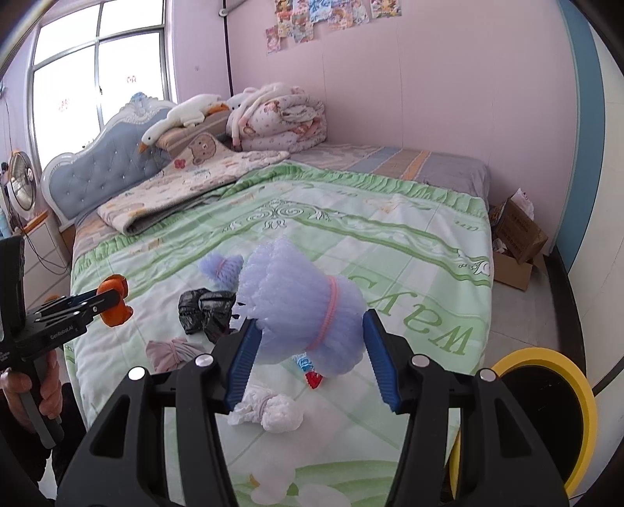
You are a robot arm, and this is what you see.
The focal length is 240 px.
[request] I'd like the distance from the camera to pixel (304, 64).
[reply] Approximately 147.1 centimetres
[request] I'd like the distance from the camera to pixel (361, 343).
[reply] Approximately 11.6 centimetres
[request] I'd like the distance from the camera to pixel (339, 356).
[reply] Approximately 10.9 centimetres
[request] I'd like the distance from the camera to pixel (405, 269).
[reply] Approximately 38.4 centimetres
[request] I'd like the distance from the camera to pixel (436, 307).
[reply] Approximately 31.5 centimetres
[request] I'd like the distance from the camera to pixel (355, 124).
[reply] Approximately 154.8 centimetres
